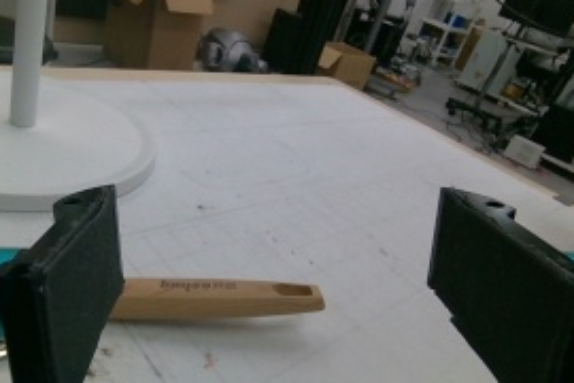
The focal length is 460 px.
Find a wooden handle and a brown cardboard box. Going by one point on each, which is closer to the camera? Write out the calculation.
Wooden handle: at (158, 298), depth ≈ 22.0 cm
Brown cardboard box: at (160, 5), depth ≈ 218.6 cm
Compare the depths: 22.0 < 218.6
Closer to the camera: wooden handle
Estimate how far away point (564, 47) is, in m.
3.466
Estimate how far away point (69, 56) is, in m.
2.477
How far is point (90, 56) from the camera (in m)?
2.575
